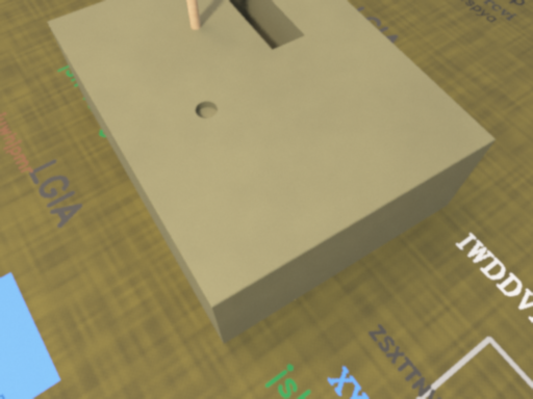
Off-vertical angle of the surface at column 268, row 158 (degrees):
90
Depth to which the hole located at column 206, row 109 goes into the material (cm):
0.5
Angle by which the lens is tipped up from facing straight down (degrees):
29
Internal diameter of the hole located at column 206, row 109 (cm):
1.2
